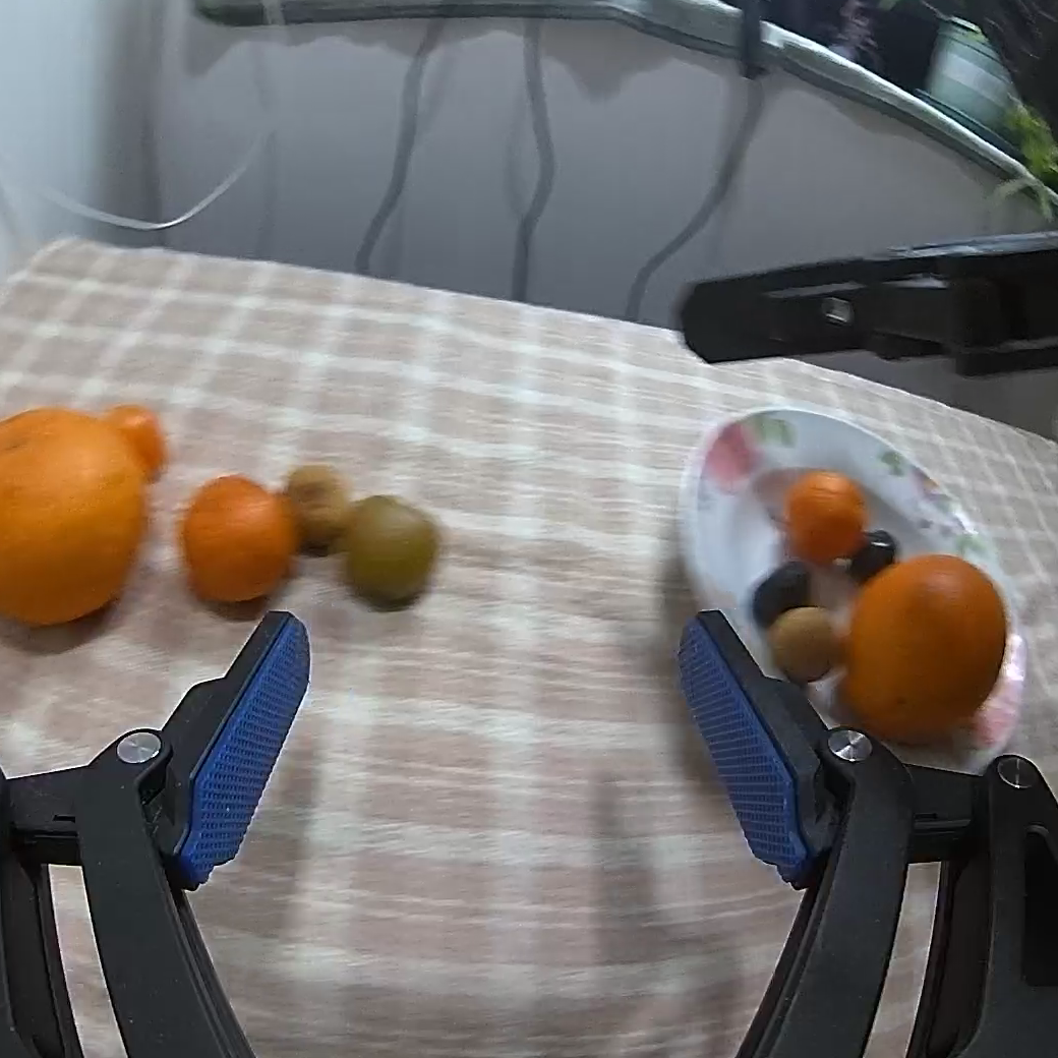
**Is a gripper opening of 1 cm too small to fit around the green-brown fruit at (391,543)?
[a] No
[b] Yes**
[b] Yes

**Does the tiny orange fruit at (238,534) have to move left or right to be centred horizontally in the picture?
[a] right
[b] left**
[a] right

